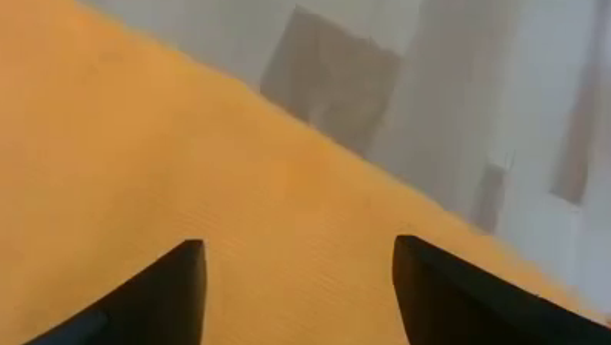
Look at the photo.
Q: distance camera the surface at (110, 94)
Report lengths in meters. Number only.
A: 0.156
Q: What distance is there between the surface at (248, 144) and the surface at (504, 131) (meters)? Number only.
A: 0.105
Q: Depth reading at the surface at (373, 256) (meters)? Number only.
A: 0.167
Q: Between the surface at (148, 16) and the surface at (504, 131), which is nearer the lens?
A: surface at (148, 16)
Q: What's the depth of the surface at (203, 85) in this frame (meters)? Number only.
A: 0.167
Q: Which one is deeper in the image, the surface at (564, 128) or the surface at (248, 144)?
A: surface at (564, 128)
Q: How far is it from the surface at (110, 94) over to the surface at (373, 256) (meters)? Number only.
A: 0.101
